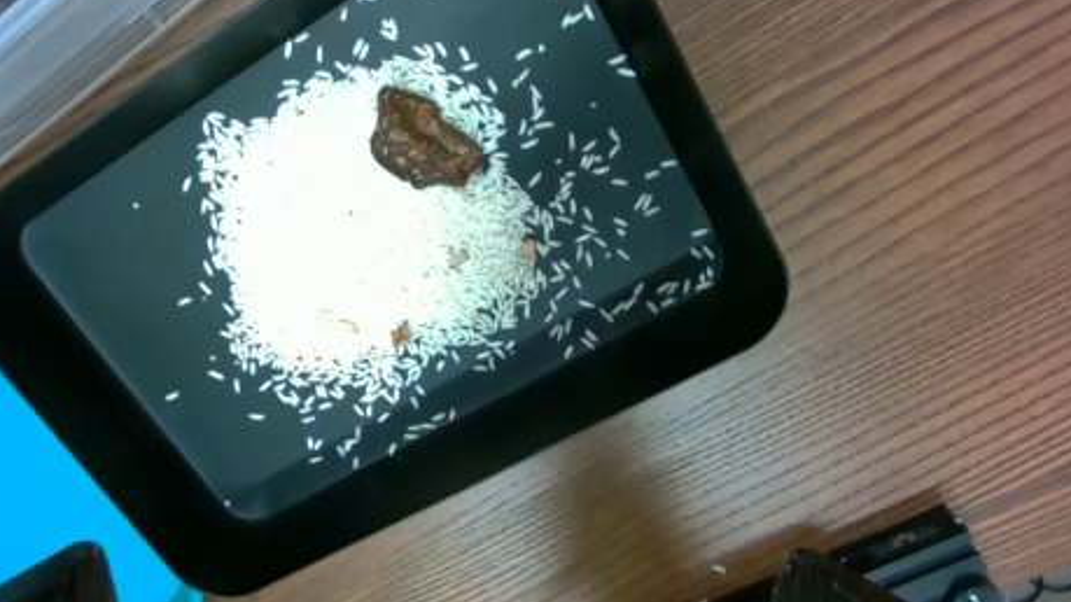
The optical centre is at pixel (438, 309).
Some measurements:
<question>What is the 3D position of the brown scrap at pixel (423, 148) relative to the camera, given as x, y, z in cm with axes x right, y down, z forward?</question>
<answer>(-0.6, -5.7, 26.7)</answer>
